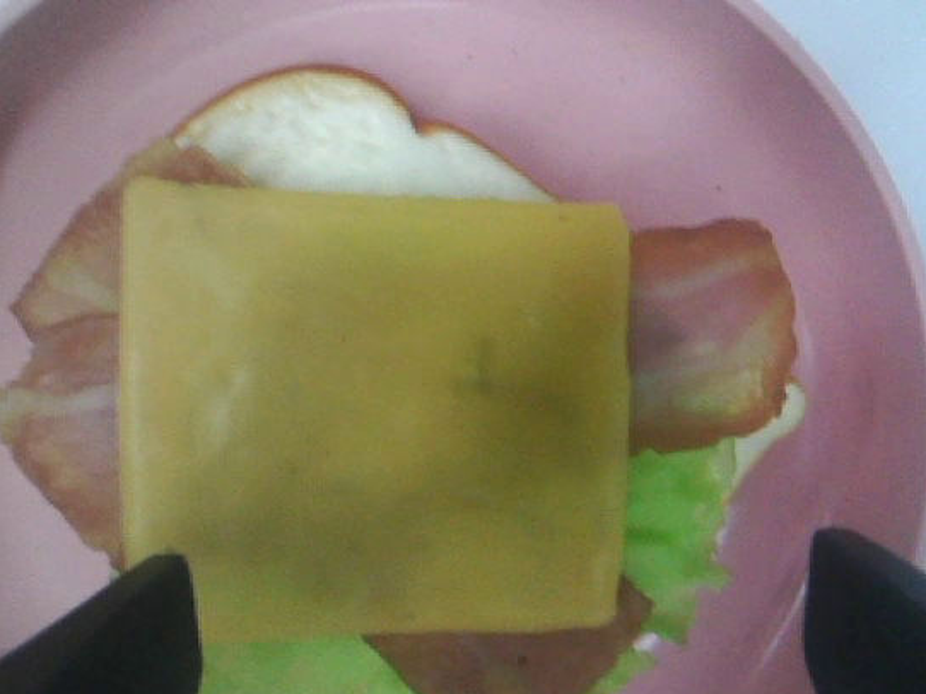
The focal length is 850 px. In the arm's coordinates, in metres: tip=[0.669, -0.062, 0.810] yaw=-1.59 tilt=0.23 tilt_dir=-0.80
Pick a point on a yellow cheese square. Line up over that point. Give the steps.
Yellow cheese square: at (373, 402)
Going straight down, the gripper lands at: (460, 524)
Gap right in the picture ≈ -0.015 m
Gap up in the picture ≈ 0.022 m
Picture right, in the arm's axes = (cos(yaw), sin(yaw)) = (cos(-1.59), sin(-1.59)) = (-0.019, -1.000)
Picture up, in the arm's axes = (-sin(yaw), cos(yaw)) = (1.000, -0.019)
Move = gap right × picture right + gap up × picture up = -0.015 × (-0.019, -1.000) + 0.022 × (1.000, -0.019) = (0.022, 0.015) m
Goal = tip + move = (0.669, -0.062) + (0.022, 0.015) = (0.691, -0.047) m
Length of the move = √(0.022² + 0.015²) = 0.027 m
Lined up already (within 0.02 m)? 0.027 ≥ 0.02, so no
